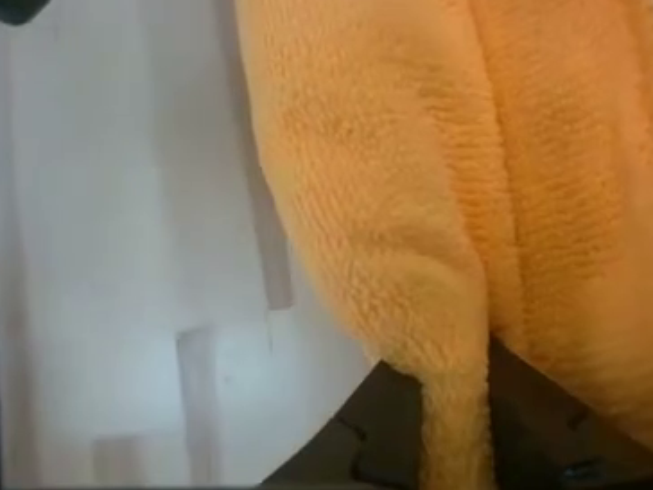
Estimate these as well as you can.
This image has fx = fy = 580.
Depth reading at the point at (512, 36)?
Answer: From the viewpoint of this photo, the point at (512, 36) is 4.1 inches away.
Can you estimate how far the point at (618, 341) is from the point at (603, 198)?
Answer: The actual distance between the point at (603, 198) and the point at (618, 341) is close to 0.9 inches.
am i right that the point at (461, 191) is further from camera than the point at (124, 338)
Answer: No.
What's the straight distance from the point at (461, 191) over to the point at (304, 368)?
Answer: A string stretched from the point at (461, 191) to the point at (304, 368) would measure 1.8 inches.
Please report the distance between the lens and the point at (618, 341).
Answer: Looking through the camera, the point at (618, 341) is about 3.4 inches away.
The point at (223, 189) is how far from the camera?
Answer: In camera coordinates, the point at (223, 189) has a depth of 4.9 inches.
